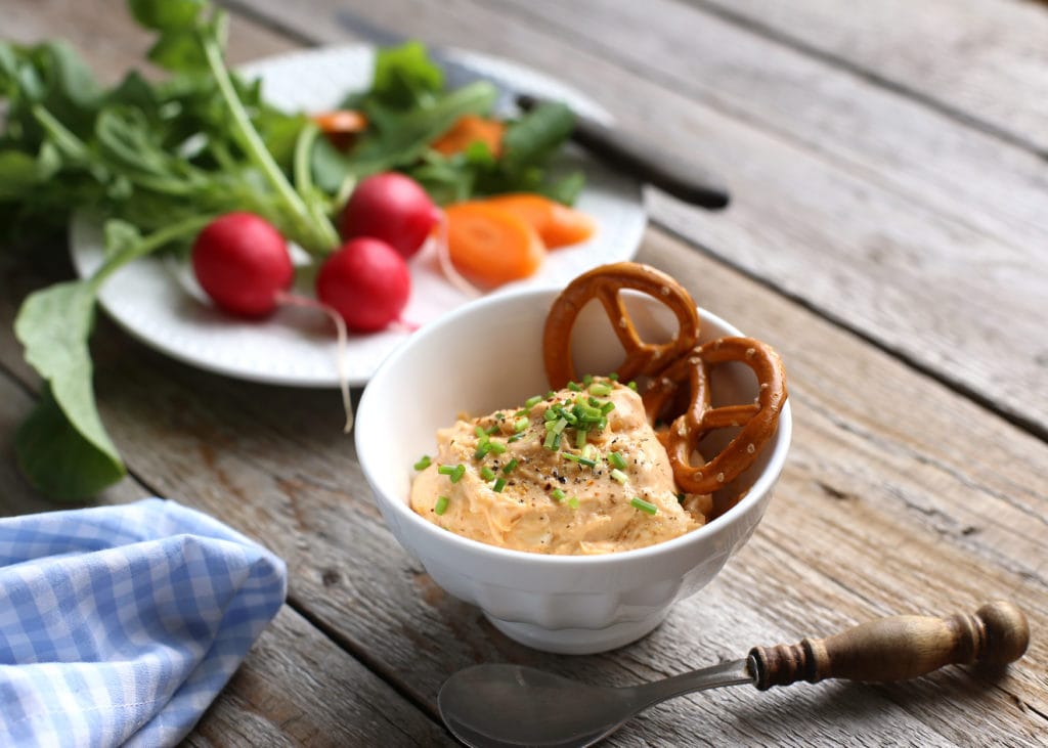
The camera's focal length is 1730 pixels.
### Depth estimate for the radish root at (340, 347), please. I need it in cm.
That's 55.7 cm.

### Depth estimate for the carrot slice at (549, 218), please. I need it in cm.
That's 60.1 cm.

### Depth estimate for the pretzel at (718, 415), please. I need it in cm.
That's 45.2 cm.

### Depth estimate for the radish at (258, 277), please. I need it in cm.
That's 56.6 cm.

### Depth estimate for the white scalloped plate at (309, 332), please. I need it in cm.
That's 57.0 cm.

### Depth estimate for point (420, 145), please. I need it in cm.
That's 63.0 cm.

